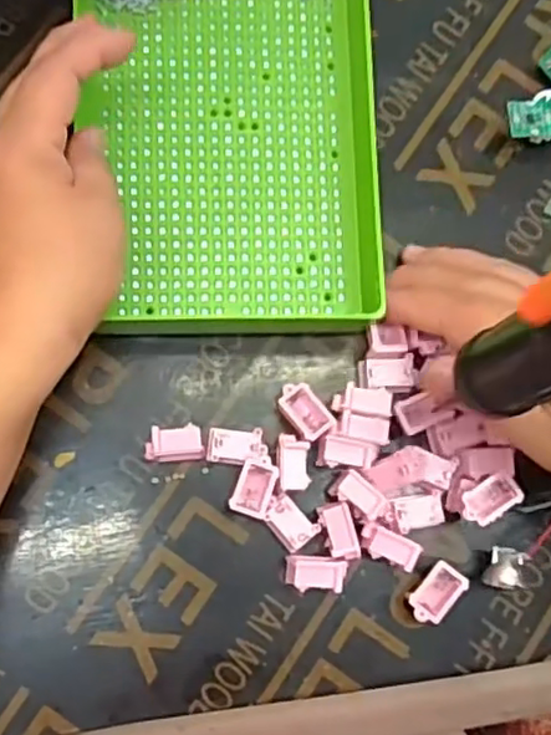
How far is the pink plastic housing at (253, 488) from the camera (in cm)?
38.5
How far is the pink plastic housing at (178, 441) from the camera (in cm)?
38.5
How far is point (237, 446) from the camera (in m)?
0.381
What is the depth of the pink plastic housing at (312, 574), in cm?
38.2
